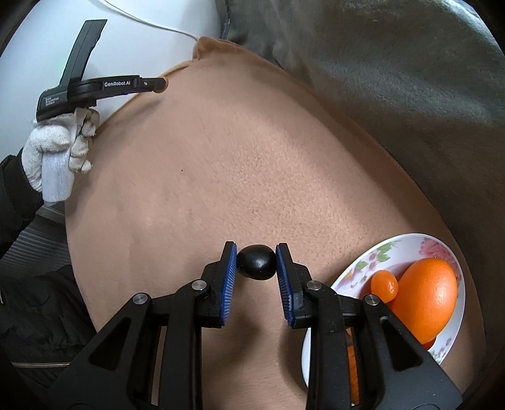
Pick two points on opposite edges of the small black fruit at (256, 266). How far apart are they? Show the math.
Actual size: about 2.3 cm
Opposite edges: (256, 244), (256, 280)
Size in pixels = 280 - 244 = 36 px
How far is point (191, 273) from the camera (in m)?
0.17
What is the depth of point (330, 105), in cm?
19.8
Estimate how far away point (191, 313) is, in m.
0.06
